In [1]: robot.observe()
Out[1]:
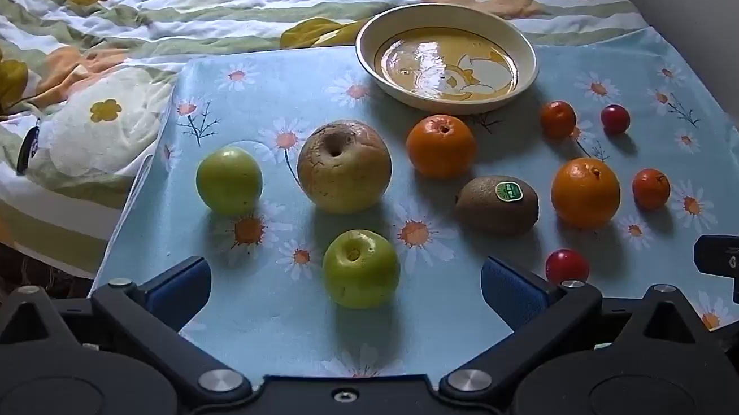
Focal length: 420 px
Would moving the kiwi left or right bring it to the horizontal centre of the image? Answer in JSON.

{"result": "left"}

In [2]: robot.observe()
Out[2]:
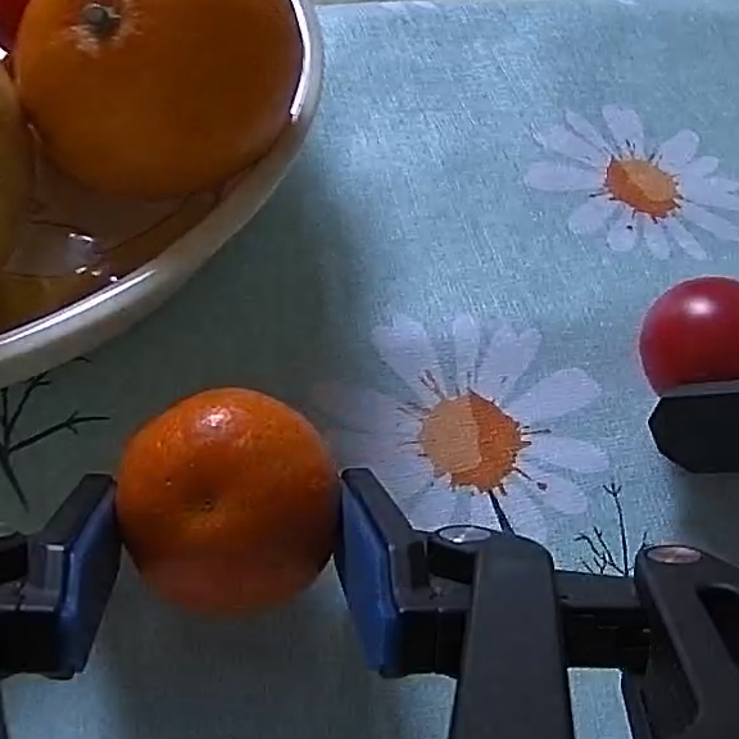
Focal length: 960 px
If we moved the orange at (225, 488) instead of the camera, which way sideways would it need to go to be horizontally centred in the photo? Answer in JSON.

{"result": "right"}

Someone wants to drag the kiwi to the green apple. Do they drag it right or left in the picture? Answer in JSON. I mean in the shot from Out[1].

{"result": "left"}

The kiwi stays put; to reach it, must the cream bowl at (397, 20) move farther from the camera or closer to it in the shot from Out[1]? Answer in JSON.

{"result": "closer"}

